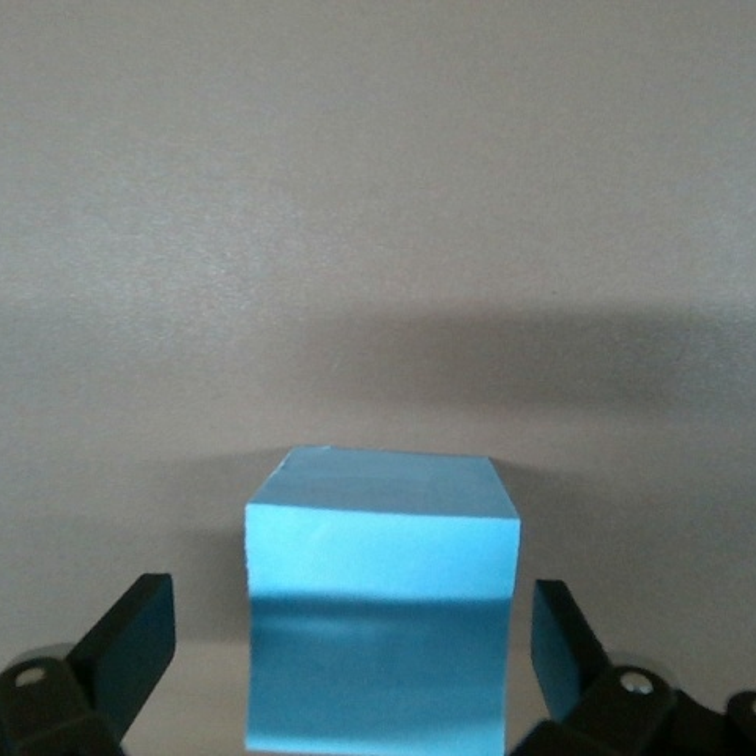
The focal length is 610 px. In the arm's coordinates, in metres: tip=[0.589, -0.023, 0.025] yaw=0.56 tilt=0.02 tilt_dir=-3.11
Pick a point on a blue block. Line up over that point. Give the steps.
Blue block: at (380, 632)
Going straight down, the gripper lands at: (354, 615)
Offset right in the picture ≈ 0.008 m
Offset up in the picture ≈ 0.011 m, after correcting for the viewing angle (in raw pixels, the point is below the landing spot)
Picture right, in the arm's axes = (cos(yaw), sin(yaw)) = (cos(0.56), sin(0.56)) = (0.847, 0.531)
Picture up, in the arm's axes = (-sin(yaw), cos(yaw)) = (-0.531, 0.847)
Move = offset right × picture right + offset up × picture up = 0.008 × (0.847, 0.531) + 0.011 × (-0.531, 0.847) = (0.001, 0.014) m
Goal = tip + move = (0.589, -0.023) + (0.001, 0.014) = (0.590, -0.009) m
Length of the move = √(0.001² + 0.014²) = 0.014 m
Lined up before moving (within 0.02 m)? 0.014 < 0.02, so yes
